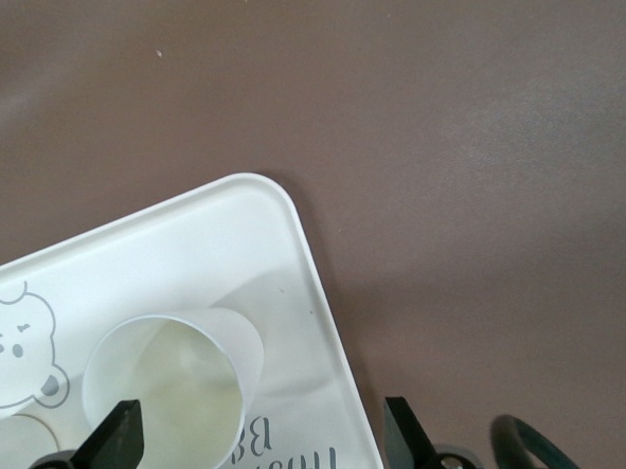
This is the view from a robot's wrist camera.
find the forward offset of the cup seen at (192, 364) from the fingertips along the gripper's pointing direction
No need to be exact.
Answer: 9cm
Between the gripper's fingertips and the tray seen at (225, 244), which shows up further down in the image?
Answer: The gripper's fingertips
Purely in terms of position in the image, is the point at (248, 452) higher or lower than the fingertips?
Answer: Lower
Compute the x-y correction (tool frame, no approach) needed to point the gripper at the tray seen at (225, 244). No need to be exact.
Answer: Left: 3cm, up: 6cm
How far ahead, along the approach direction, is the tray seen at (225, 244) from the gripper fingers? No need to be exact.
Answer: 10cm
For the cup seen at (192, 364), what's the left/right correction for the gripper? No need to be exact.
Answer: Left: 5cm
